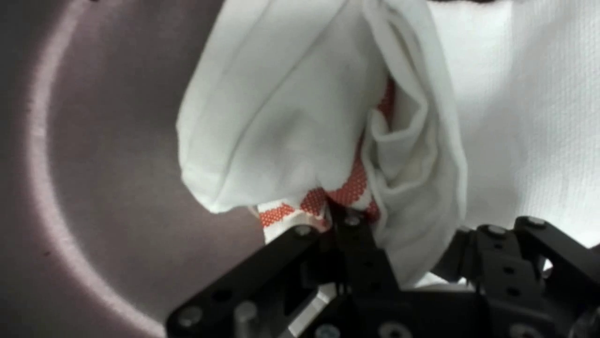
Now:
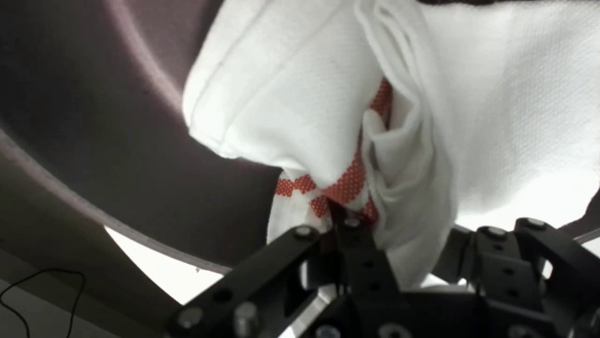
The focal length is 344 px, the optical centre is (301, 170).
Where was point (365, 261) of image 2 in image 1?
on the gripper
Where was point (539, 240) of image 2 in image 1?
on the gripper
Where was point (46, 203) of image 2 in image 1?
out of view
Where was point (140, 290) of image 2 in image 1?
out of view
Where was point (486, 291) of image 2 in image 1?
on the gripper
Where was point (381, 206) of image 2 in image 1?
moved
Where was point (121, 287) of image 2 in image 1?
out of view
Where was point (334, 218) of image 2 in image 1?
on the gripper
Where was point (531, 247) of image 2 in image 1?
on the gripper
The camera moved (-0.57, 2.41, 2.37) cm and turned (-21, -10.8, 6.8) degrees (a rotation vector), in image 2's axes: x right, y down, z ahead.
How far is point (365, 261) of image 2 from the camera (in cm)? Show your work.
Same point in image 1: it moves with the camera, so can't triangulate
Estimated depth ≈ 9.7 cm
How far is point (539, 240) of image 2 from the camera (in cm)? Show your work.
Same point in image 1: it moves with the camera, so can't triangulate
Estimated depth ≈ 11.4 cm
